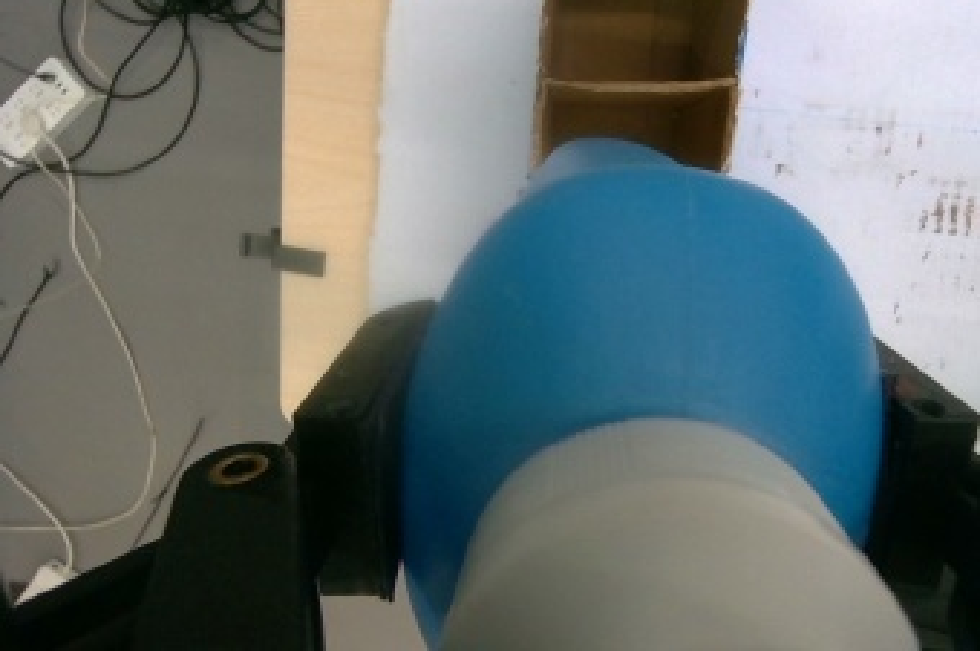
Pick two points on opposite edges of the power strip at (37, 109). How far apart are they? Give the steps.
Real size ≈ 10.7 cm
Endpoints: (17, 89), (60, 132)
Size in pixels = √((60 − 17)² + (132 − 89)²) = 61 px
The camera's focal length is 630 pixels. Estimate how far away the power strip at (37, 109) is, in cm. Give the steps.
Distance from the camera = focal length × real size / size in pixels = 630 × 10.7 / 61 = 110.5 cm
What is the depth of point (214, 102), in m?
1.148
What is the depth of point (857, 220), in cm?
47.5
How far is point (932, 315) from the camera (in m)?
0.487
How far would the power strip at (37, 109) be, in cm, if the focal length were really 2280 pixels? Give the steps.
Distance from the camera = focal length × real size / size in pixels = 2280 × 10.7 / 61 = 399.9 cm
